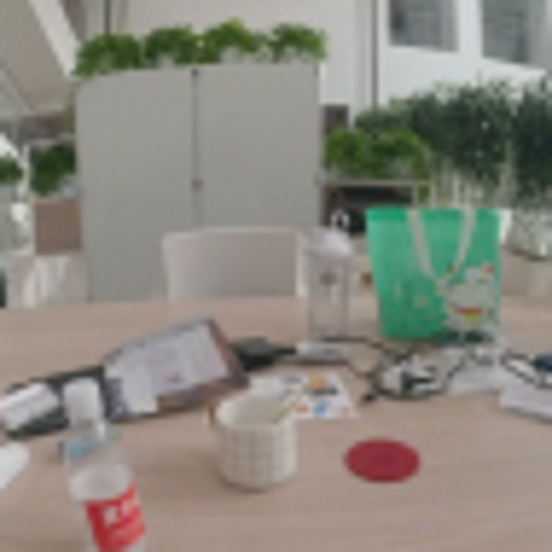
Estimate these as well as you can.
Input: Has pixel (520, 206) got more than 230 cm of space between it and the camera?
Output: Yes.
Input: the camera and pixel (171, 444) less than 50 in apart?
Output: Yes.
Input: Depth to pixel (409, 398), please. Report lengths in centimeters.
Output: 70.3 cm.
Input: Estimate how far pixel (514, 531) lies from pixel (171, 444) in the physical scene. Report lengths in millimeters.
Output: 411 mm.
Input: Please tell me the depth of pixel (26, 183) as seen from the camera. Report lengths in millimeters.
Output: 3165 mm.
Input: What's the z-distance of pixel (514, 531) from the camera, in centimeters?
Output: 40.9 cm.
